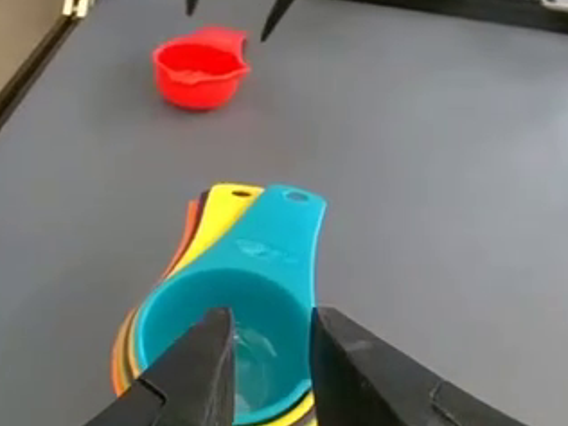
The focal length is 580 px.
The camera's distance to pixel (71, 283) comes out to 0.294 metres.
The distance of pixel (2, 286) from pixel (299, 360) is about 0.165 metres.
Of pixel (2, 286) and pixel (216, 245), the lower depth value goes to pixel (216, 245).
The camera sees pixel (299, 360) at a depth of 0.213 metres.
In this image, the depth of pixel (486, 389) is roughly 0.289 metres.
From where the picture was taken, pixel (297, 56) is about 0.487 metres away.
